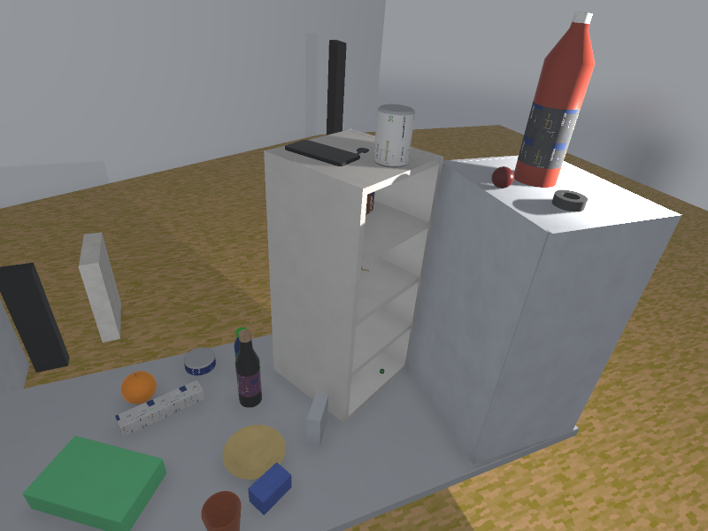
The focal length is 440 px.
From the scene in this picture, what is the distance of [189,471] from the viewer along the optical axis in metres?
1.00

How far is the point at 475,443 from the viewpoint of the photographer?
103.2 centimetres

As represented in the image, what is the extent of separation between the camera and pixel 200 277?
9.072 ft

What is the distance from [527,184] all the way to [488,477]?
51.51 inches

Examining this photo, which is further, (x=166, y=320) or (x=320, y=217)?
(x=166, y=320)

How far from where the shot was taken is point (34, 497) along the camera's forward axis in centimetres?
87.7

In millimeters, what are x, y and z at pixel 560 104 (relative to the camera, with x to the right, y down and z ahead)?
(385, -299, 821)

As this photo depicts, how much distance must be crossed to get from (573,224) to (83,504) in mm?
1067

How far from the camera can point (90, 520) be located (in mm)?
874

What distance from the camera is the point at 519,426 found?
1.04m

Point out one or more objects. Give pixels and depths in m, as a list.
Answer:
- box [96, 485]: 0.904 m
- phone [322, 152]: 0.926 m
- ball [503, 177]: 0.859 m
- can [393, 135]: 0.861 m

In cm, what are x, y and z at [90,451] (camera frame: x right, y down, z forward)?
(-57.7, 40.8, 96.6)

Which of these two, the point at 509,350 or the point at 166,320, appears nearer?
the point at 509,350

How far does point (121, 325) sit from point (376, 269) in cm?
178.5

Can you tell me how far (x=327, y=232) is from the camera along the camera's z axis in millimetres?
901

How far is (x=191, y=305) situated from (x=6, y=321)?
844mm

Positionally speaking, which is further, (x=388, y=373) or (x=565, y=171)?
(x=388, y=373)

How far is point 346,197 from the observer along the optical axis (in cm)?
82.8
